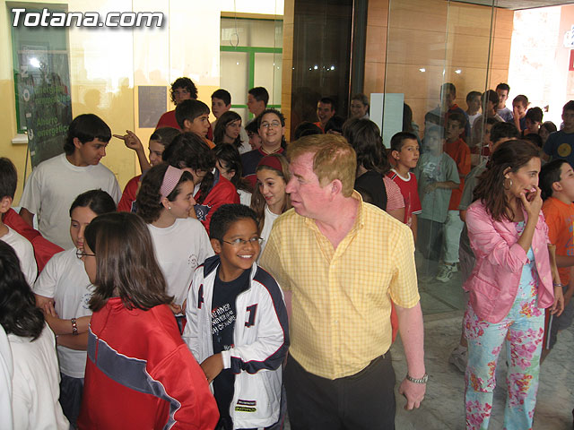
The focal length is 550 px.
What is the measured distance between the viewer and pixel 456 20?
17.5 ft

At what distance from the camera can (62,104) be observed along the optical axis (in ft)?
18.9

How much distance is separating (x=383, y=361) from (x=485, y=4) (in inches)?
166

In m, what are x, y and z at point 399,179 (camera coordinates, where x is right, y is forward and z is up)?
(0.96, 4.73, 0.30)

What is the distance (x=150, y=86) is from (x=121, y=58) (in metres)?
0.46

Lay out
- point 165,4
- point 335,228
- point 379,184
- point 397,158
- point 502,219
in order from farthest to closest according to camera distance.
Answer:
1. point 165,4
2. point 397,158
3. point 379,184
4. point 502,219
5. point 335,228

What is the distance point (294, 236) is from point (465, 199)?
2.81 meters

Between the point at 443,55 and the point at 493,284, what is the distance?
3190 millimetres

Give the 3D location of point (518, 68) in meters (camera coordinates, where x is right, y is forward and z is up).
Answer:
(3.79, 9.03, 2.40)

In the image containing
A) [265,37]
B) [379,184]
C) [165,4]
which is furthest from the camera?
[265,37]

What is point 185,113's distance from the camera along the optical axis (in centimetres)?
482

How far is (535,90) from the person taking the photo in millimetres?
9328

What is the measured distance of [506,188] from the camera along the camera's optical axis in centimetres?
301

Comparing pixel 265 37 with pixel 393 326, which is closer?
pixel 393 326

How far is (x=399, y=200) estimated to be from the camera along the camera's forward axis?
441 cm

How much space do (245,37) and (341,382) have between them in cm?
648

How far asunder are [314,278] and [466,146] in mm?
3776

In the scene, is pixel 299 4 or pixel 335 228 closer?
pixel 335 228

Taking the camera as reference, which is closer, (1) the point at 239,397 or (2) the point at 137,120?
(1) the point at 239,397

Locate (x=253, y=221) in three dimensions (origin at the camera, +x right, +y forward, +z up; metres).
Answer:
(-0.15, 2.44, -0.03)

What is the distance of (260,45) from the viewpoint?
8125 mm

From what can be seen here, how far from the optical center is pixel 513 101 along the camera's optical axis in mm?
8531

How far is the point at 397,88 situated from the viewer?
6.05 m
